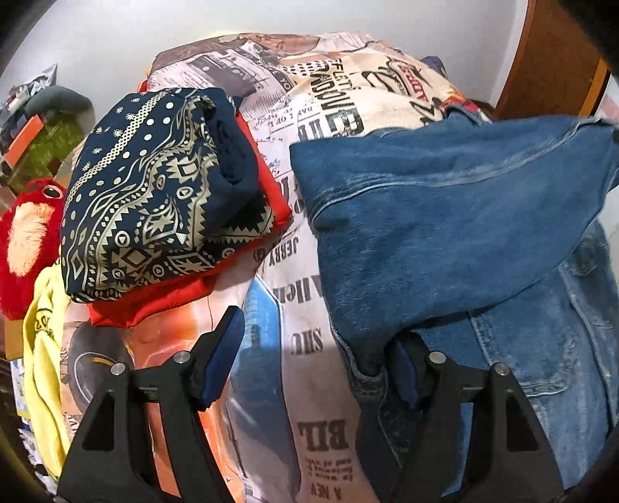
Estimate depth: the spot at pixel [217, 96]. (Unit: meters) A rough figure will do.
About 0.19 m
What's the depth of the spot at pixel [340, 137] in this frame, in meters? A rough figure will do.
About 0.19 m
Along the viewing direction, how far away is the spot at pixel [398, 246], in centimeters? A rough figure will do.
About 12 cm
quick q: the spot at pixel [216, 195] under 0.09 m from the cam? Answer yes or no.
No
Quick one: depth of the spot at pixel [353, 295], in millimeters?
About 116 mm
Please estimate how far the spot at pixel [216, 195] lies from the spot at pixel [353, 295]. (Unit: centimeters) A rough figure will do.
About 9 cm
